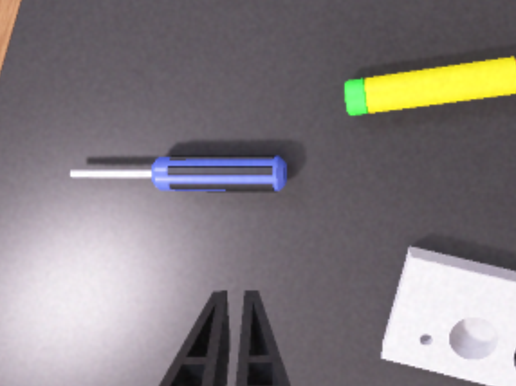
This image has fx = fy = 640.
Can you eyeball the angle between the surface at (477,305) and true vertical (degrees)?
Around 90 degrees.
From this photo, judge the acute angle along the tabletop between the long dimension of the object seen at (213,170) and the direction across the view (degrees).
Around 3 degrees.
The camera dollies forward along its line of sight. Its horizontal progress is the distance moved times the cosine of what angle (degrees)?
Around 71 degrees.
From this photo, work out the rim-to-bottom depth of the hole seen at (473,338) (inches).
Around 0.5 inches.
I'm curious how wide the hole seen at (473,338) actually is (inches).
Around 1.0 inches.
